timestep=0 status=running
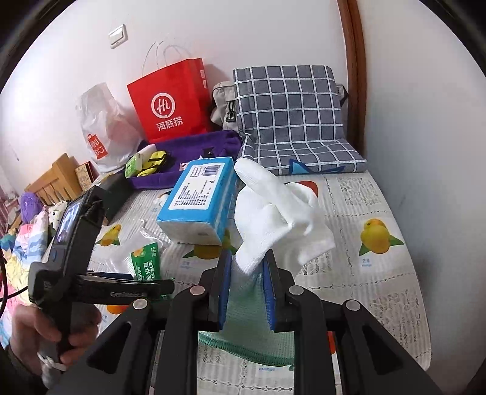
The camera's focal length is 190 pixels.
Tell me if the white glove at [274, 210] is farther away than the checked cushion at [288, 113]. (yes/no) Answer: no
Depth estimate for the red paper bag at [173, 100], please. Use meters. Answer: Roughly 0.457 metres from the viewpoint.
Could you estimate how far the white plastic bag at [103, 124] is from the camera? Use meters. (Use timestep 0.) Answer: Depth: 0.428 metres.
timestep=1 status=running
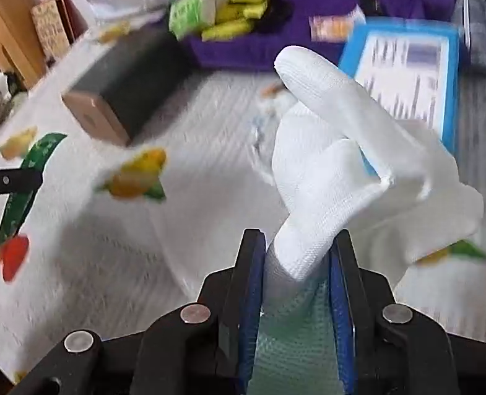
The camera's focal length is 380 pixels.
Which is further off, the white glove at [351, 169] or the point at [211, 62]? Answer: The point at [211, 62] is further.
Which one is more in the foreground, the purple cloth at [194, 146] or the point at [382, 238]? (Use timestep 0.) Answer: The closer one is the point at [382, 238].
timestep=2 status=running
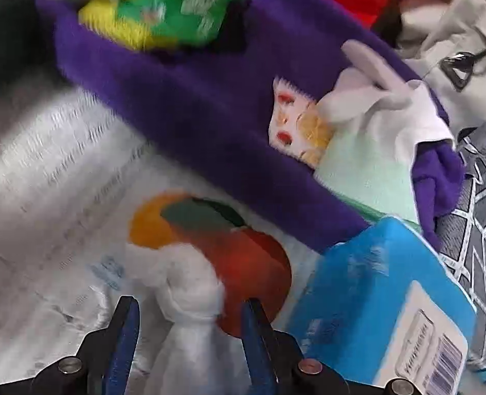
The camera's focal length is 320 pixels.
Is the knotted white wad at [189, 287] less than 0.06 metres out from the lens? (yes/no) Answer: no
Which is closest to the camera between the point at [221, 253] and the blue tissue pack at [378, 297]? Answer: Pretty sure it's the blue tissue pack at [378, 297].
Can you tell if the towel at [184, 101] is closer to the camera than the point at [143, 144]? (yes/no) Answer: yes
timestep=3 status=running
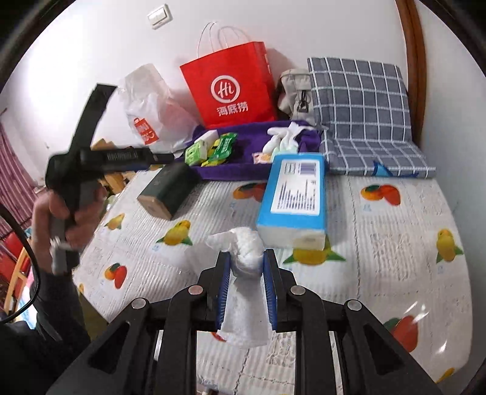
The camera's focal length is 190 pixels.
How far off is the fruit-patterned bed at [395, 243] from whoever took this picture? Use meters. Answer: Depth: 0.211 metres.
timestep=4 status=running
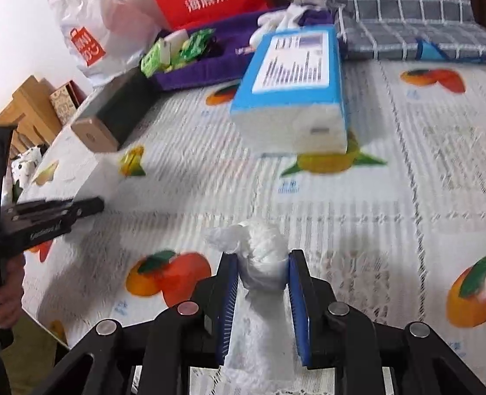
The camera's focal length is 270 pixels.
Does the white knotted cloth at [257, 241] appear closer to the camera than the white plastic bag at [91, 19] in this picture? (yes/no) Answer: yes
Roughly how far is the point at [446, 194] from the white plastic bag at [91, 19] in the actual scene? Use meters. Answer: I get 0.651 metres.
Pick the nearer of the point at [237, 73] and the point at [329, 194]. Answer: The point at [329, 194] is closest.
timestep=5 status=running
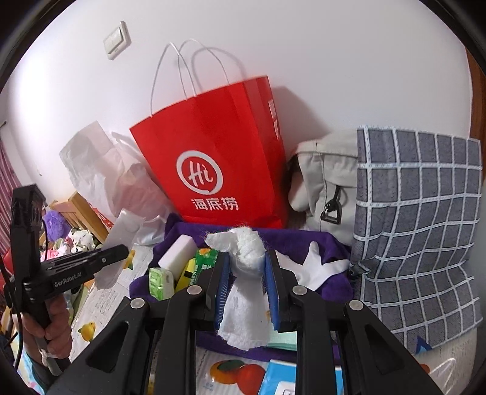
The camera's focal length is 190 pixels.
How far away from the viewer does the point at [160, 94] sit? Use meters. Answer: The depth is 0.330 metres.
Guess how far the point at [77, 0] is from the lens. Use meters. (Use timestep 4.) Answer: The depth is 0.369 metres.
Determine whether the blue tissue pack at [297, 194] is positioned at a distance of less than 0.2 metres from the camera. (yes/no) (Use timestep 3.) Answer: no
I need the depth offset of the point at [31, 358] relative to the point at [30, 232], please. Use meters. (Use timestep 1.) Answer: -0.084 metres.
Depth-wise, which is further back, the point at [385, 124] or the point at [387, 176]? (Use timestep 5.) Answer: The point at [385, 124] is farther.
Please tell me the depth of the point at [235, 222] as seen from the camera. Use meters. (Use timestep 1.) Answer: The depth is 0.281 metres.
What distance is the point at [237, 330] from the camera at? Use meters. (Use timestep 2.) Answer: Roughly 0.137 metres.
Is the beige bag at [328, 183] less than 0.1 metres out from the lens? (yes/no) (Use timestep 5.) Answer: no
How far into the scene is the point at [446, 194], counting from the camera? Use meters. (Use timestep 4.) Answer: I'd estimate 0.157 metres.
